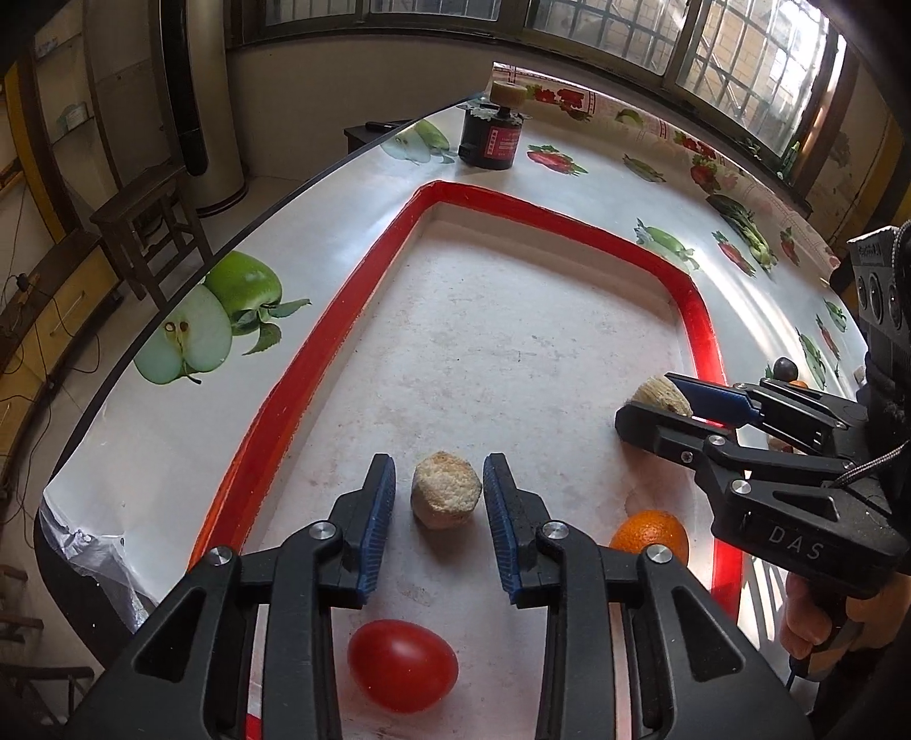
**If the pale cut chunk at pixel 446,490 is towed to the left on screen, is it being pulled toward the orange at pixel 655,533?**
no

**Suppose a depth sensor read the red tomato at pixel 402,665 as exactly as far away as the pale cut chunk at pixel 446,490, and the reading for the pale cut chunk at pixel 446,490 was accurate. Was the reading for the red tomato at pixel 402,665 too low or too high?**
too high

**A scanner reads this picture one horizontal line at a time, beginning with the top line. Which of the red tomato at pixel 402,665 or the pale cut chunk at pixel 446,490 does it reach first?**
the pale cut chunk

